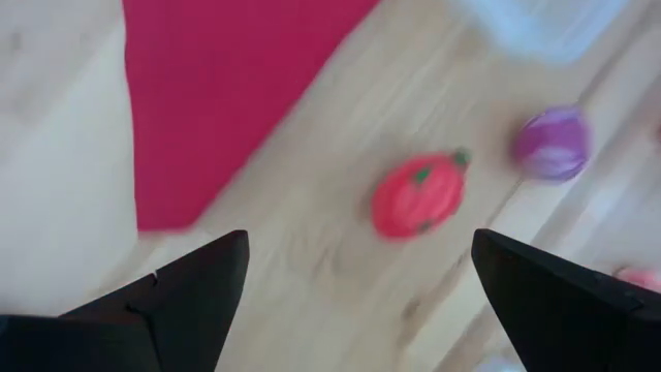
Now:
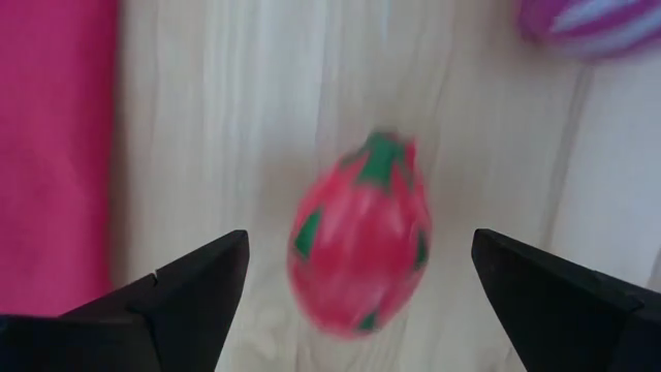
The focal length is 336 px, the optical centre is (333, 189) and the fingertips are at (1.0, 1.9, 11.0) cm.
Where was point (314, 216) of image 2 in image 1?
[428, 172]
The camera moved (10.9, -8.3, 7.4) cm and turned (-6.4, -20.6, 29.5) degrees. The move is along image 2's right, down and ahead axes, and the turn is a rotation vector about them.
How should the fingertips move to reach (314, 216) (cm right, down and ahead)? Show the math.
Same point in image 1: (428, 172)
Lens distortion: small
Corrected for the turn = (428, 172) rotated by (6.4, 20.6, -29.5) degrees = (541, 40)
Shift in x = 541 - 314 = 227 px
Pixels from centre = 541 - 333 = 208 px
Depth = (focal length * move right - pixels from centre * move ahead) / shift = (336 * 10.9 - 208 * 7.4) / 227 = (3662.4 - 1539.2) / 227 = 2123.2 / 227 = 9.4 cm
Right of the camera = (x - centre x) * depth / focal length = (314 - 333) * 9.4 / 336 = -0.5 cm
Down from the camera = (y - centre y) * depth / focal length = (216 - 189) * 9.4 / 336 = 0.8 cm
Offset = (right, down, depth) - fingertips = (-0.5, 0.8, 9.4) - (1.0, 1.9, 11.0) = (-1.5, -1.1, -1.6) cm
Would closing now pinch that exact spot? maybe
